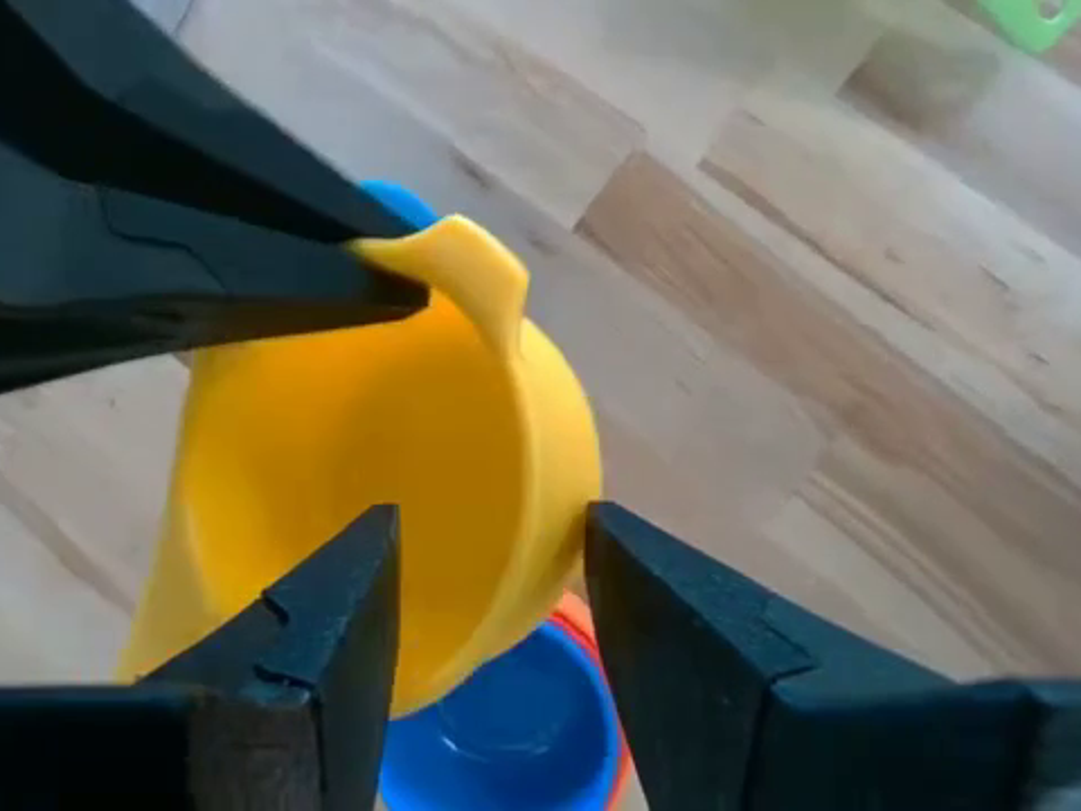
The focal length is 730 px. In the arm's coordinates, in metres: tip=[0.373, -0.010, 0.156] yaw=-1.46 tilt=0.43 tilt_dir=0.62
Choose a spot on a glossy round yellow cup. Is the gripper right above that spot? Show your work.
Glossy round yellow cup: pixel (415, 413)
Going straight down, the gripper lands at: (503, 532)
Gap right in the image ≈ -0.019 m
Gap up in the image ≈ 0.018 m
Image right, in the arm's axes = (cos(yaw), sin(yaw)) = (cos(-1.46), sin(-1.46)) = (0.111, -0.994)
Image up, in the arm's axes = (-sin(yaw), cos(yaw)) = (0.994, 0.111)
Move = gap right × image right + gap up × image up = -0.019 × (0.111, -0.994) + 0.018 × (0.994, 0.111) = (0.016, 0.021) m
Goal = tip + move = (0.373, -0.010) + (0.016, 0.021) = (0.389, 0.011) m
Length of the move = √(0.016² + 0.021²) = 0.026 m
Lined up (within 0.02 m)? 0.026 ≥ 0.02, so no
